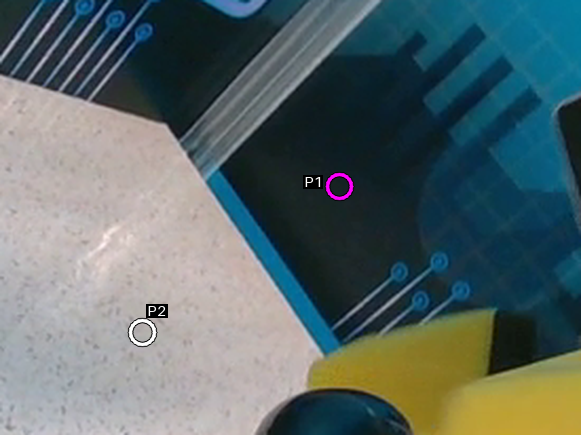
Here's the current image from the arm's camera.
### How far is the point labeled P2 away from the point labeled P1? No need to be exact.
Approx. 34 centimetres

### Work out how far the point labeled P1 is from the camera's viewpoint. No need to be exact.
Approx. 87 centimetres

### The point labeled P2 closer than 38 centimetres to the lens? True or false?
False

